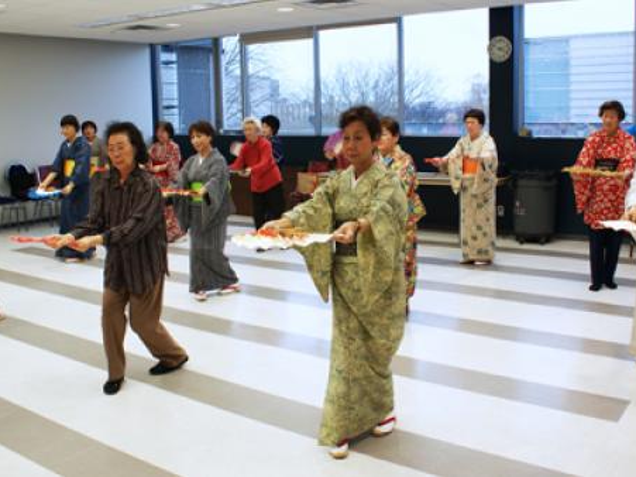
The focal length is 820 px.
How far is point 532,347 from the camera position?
5417 millimetres

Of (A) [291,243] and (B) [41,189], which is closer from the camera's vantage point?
(A) [291,243]

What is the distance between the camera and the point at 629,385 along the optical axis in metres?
4.66

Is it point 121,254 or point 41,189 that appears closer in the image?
point 121,254

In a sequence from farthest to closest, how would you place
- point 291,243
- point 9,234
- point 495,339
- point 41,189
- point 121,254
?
point 9,234 → point 41,189 → point 495,339 → point 121,254 → point 291,243

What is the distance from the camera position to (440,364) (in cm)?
511

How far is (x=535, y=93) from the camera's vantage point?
32.4ft

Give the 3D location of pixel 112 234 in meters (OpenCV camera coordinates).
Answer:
(-1.12, -0.02, 4.48)

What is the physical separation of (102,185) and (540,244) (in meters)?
5.87

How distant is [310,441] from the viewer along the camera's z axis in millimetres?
4016

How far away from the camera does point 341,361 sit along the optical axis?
12.5ft

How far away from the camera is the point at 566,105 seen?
31.8 ft

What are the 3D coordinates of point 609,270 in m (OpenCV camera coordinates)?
(2.45, 0.27, 6.95)

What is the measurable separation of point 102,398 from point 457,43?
23.7 feet

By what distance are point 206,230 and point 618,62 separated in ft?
17.3

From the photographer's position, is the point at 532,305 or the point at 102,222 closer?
the point at 102,222

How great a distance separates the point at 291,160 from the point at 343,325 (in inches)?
322

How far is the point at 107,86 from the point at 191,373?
28.7 feet

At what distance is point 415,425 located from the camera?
4167 mm

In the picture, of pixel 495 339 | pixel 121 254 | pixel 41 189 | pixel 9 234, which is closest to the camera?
pixel 121 254

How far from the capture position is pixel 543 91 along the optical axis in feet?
32.1

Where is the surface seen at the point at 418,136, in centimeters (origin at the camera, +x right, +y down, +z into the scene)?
(129, -132, 1067)

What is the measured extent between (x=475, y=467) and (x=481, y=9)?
7440 millimetres
